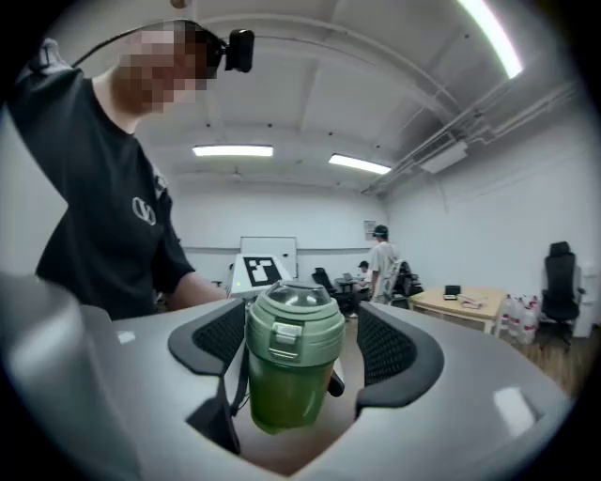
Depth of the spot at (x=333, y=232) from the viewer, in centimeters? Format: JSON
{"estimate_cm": 361.8}
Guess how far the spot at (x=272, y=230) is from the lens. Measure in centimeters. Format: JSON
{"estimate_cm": 332.5}
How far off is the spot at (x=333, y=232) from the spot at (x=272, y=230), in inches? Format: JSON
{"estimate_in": 61.3}
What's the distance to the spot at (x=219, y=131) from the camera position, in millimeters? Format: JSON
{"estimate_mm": 1984}
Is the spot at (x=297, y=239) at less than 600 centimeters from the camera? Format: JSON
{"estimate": true}
